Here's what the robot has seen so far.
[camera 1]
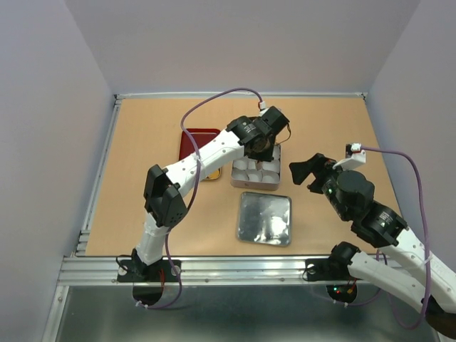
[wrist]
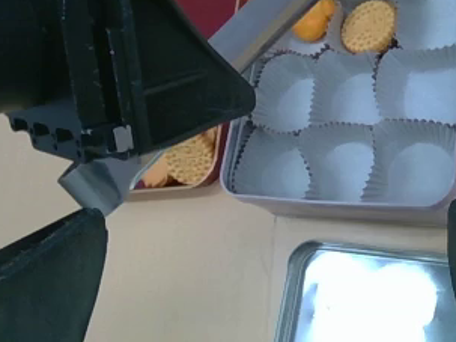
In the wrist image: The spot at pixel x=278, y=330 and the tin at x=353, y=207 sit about 0.121 meters from each other.
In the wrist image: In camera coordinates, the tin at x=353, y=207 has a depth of 0.380 meters.
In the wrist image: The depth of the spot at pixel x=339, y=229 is 0.437 meters.
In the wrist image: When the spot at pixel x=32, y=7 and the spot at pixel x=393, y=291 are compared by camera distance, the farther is the spot at pixel x=393, y=291.
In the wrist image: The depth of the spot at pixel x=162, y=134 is 0.245 meters.
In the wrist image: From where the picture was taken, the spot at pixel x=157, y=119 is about 0.244 meters away.
